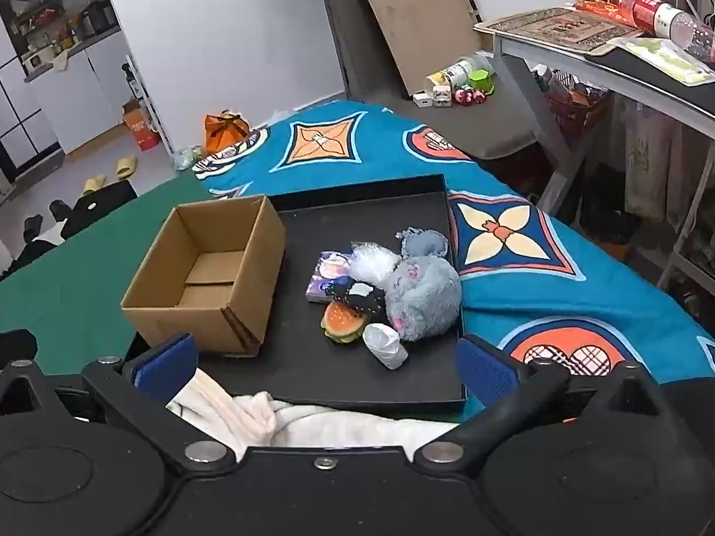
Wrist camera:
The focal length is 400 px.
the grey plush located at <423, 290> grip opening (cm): 8
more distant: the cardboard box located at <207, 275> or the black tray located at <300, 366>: cardboard box
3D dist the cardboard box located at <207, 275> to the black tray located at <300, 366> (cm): 22
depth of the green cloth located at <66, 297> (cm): 66
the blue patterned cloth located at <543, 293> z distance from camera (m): 0.42
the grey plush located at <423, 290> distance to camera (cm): 40
